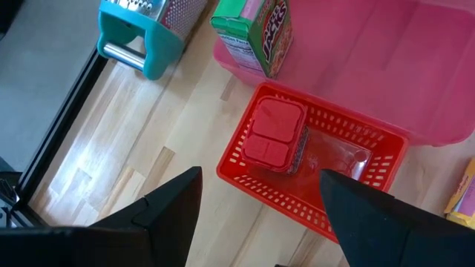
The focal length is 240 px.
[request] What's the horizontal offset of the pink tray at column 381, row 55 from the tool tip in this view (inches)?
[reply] 6.2 in to the right.
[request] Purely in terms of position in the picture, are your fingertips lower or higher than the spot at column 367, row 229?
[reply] Higher.
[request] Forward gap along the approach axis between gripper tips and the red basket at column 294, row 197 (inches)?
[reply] Around 5.5 in.
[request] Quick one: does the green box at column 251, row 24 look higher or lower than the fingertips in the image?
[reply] Higher.
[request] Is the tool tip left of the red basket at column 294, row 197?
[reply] Yes.
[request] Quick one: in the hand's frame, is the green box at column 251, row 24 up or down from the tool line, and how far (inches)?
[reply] 3.0 in up.
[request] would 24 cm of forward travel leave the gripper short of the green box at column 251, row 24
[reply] No.
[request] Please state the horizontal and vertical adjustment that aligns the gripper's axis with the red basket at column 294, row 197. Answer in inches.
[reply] 2.1 in to the right, then 4.2 in down.
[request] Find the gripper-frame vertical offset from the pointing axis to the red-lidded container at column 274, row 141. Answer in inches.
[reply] 0.9 in down.
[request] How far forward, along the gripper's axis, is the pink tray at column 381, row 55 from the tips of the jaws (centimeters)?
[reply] Around 20.4 cm.
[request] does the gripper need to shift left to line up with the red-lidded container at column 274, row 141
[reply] No.
